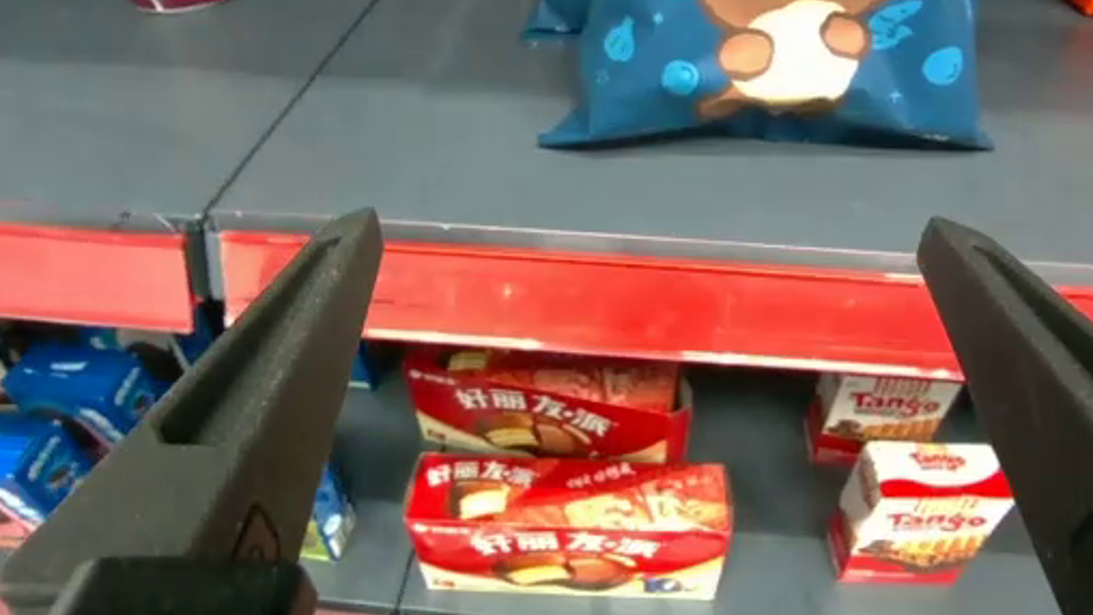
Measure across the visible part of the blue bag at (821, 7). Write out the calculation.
Actual span ≈ 16.5 cm
Edge pixels: (589, 6), (976, 8)
Span in the image = √((976 − 589)² + (8 − 6)²) = 387 px
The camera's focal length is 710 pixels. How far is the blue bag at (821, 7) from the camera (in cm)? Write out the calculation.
Depth = focal length × actual span ÷ span in the image = 710 × 16.5 ÷ 387 = 30.3 cm
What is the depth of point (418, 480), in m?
0.53
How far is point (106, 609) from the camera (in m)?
0.06
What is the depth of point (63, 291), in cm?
29.2
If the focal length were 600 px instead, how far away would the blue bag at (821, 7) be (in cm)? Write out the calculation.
Depth = focal length × actual span ÷ span in the image = 600 × 16.5 ÷ 387 = 25.6 cm
